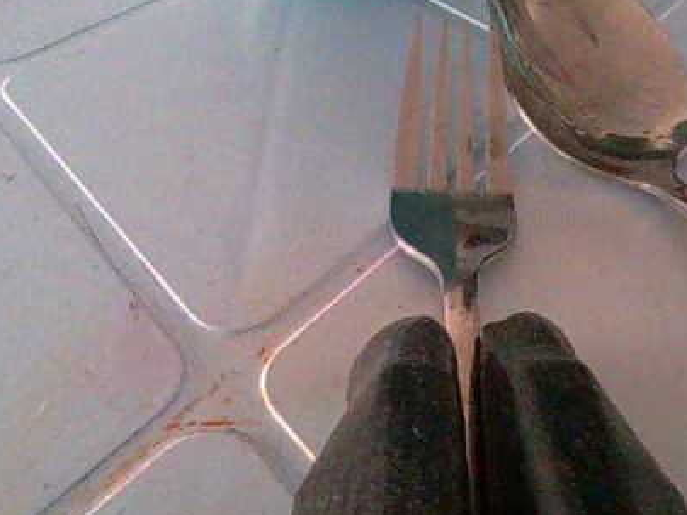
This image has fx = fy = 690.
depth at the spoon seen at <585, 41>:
0.138 m.
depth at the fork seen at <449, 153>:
0.137 m.
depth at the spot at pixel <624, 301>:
0.110 m.
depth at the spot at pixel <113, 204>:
0.132 m.
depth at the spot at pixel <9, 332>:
0.112 m.
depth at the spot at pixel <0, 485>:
0.095 m.
